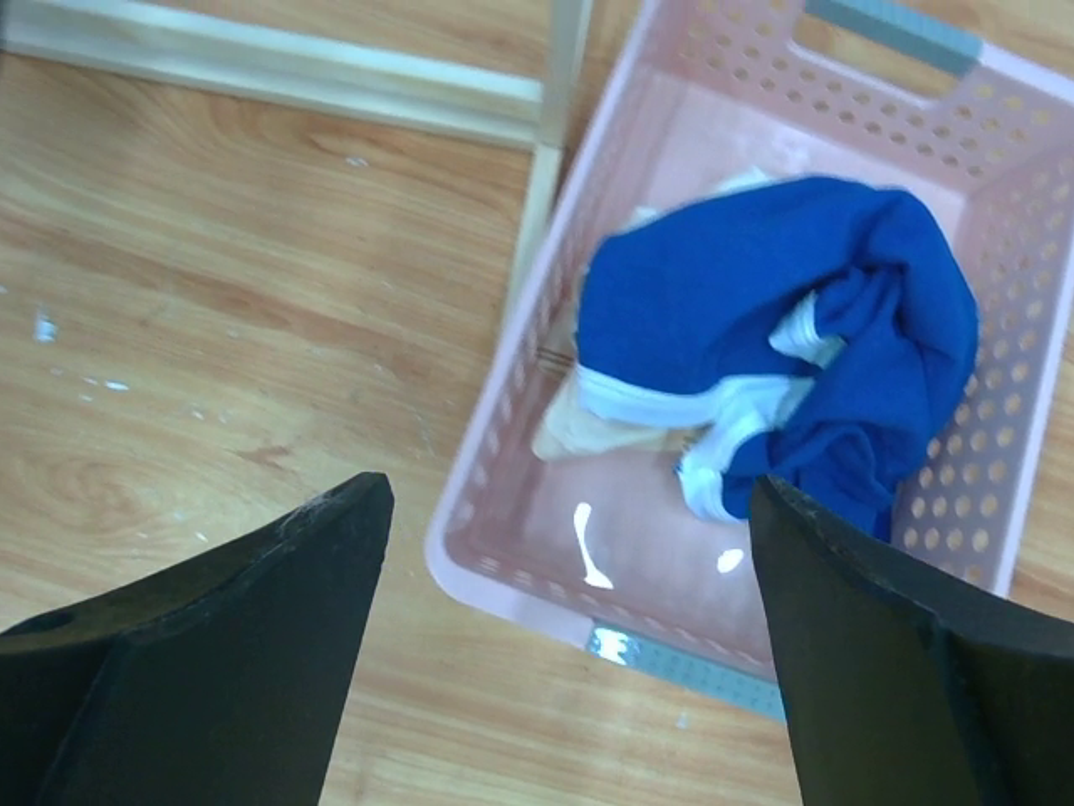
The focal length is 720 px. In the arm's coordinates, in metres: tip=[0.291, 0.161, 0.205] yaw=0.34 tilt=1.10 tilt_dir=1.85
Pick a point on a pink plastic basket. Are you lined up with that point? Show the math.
Pink plastic basket: pixel (571, 549)
Where the gripper would land if it went straight down: (536, 534)
Offset right in the image ≈ 0.016 m
Offset up in the image ≈ -0.007 m
Image right, in the arm's axes = (cos(yaw), sin(yaw)) = (cos(0.34), sin(0.34)) = (0.943, 0.333)
Image up, in the arm's axes = (-sin(yaw), cos(yaw)) = (-0.333, 0.943)
Move = offset right × image right + offset up × image up = 0.016 × (0.943, 0.333) + (-0.007) × (-0.333, 0.943) = (0.017, -0.001) m
Goal = tip + move = (0.291, 0.161) + (0.017, -0.001) = (0.308, 0.160) m
Distance to move = √(0.017² + (-0.001)²) = 0.017 m
Lined up (within 0.02 m)? 0.017 < 0.02, so yes
